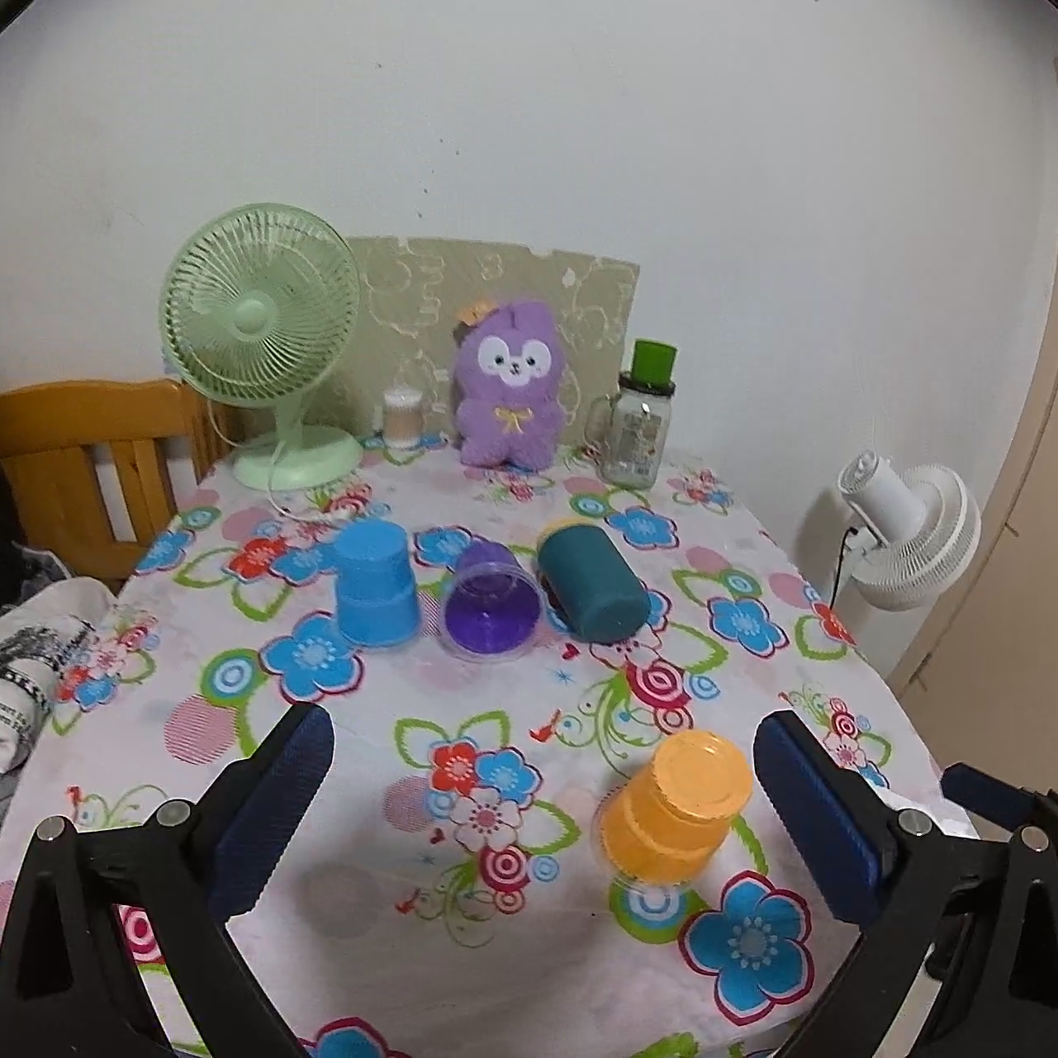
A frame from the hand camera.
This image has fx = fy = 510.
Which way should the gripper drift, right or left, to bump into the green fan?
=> left
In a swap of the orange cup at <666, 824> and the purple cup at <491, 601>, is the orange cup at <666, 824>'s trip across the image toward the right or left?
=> left
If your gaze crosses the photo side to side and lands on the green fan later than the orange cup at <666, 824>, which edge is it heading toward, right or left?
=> left
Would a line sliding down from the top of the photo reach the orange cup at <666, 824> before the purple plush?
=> no
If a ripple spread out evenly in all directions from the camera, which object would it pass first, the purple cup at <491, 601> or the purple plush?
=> the purple cup
